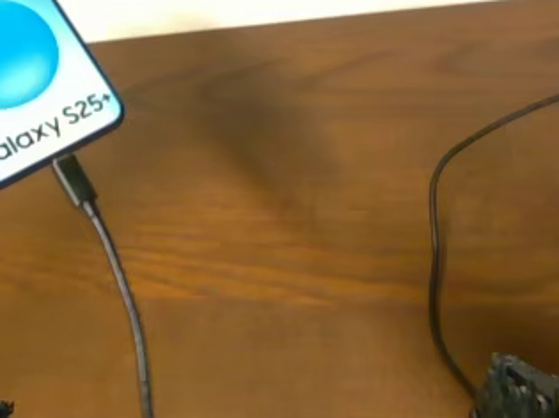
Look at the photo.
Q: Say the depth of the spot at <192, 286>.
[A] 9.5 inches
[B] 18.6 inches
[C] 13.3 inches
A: B
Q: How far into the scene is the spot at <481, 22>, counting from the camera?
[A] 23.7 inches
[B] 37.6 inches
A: A
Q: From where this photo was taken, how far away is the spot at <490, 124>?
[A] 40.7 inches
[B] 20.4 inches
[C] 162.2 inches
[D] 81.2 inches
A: B
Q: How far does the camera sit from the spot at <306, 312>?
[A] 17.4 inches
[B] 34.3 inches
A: A
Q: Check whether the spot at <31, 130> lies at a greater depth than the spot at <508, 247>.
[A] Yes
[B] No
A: B
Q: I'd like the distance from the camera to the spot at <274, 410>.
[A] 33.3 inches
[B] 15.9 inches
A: B
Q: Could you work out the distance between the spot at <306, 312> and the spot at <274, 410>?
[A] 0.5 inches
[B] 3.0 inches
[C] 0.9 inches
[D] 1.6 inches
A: B
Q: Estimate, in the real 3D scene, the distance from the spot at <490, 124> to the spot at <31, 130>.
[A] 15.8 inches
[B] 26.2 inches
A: A
